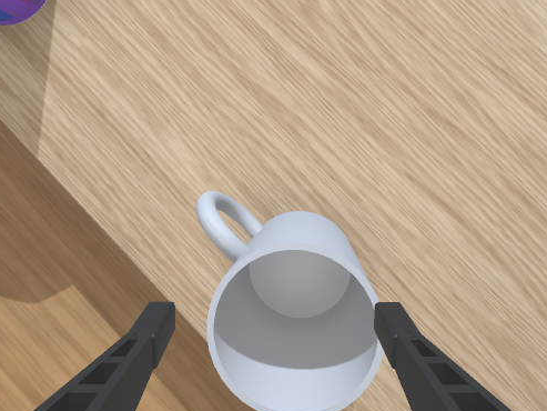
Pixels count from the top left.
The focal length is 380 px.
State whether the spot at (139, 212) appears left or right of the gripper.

left

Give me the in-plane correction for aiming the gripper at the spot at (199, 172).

left 5.3 cm, up 3.2 cm

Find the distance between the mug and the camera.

25.6 cm

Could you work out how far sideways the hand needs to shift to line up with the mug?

right 0.9 cm

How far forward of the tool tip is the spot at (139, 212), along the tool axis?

13.5 cm

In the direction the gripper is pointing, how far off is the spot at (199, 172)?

13.5 cm

